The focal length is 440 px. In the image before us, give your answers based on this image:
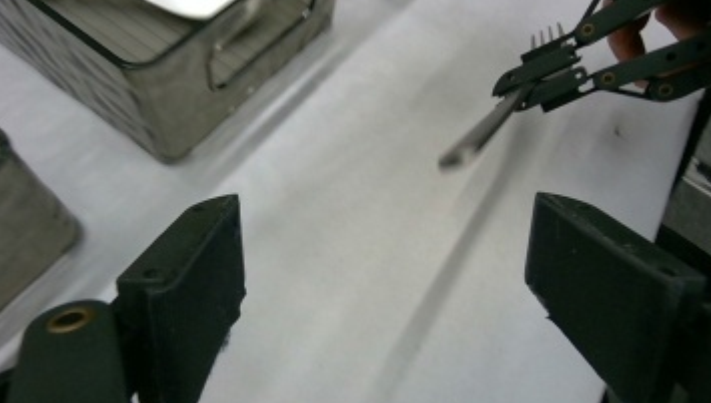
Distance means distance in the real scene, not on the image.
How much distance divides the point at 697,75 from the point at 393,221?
14.9 centimetres

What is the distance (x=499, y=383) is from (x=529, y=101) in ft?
0.449

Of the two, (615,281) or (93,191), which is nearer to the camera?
(615,281)

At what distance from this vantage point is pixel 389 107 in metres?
0.271

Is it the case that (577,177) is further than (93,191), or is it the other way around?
(577,177)

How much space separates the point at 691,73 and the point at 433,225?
0.133 m

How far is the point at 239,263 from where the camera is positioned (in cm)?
9.9

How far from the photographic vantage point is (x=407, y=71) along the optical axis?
28.6cm

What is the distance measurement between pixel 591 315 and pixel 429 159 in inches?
7.24

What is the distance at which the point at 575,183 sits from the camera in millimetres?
272

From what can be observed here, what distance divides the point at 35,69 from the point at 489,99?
0.273 m

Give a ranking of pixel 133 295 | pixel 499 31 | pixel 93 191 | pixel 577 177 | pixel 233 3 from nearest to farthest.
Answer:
pixel 133 295 → pixel 233 3 → pixel 93 191 → pixel 577 177 → pixel 499 31

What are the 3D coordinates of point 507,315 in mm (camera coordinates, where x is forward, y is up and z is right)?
(227, -59, 79)

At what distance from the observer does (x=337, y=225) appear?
0.231 m

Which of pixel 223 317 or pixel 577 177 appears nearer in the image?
pixel 223 317

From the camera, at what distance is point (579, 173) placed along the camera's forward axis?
276 mm

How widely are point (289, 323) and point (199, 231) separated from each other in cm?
13.3

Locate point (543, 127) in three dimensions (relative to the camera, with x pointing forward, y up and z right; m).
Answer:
(0.287, 0.049, 0.125)

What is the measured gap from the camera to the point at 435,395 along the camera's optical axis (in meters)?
0.204

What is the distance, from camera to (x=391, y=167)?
0.828 ft

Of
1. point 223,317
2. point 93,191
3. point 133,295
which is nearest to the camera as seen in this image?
point 133,295

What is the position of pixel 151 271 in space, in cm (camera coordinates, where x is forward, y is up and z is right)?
(7.0, -1.1, -3.3)

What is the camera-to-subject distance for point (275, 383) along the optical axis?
19.4cm
